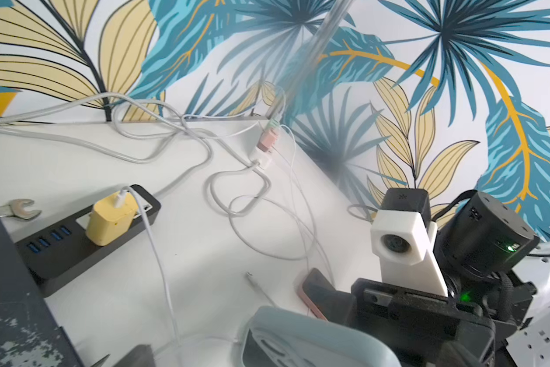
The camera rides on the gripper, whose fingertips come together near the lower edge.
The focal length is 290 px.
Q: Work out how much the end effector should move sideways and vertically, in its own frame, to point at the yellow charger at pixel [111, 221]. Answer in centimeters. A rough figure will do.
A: 19 cm left / 8 cm down.
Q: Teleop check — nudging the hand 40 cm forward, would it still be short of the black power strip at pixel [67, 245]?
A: Nope.
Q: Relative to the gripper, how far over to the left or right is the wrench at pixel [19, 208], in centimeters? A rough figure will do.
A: 30 cm left.
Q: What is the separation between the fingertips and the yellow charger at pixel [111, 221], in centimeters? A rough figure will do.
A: Approx. 28 cm.
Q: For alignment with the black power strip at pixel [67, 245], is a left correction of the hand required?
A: Yep.
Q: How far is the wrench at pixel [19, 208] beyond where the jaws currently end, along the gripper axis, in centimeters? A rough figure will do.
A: Approx. 21 cm.
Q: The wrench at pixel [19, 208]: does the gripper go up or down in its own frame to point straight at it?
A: Down.
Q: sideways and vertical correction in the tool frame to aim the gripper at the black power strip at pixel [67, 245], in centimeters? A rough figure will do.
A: 23 cm left / 10 cm down.
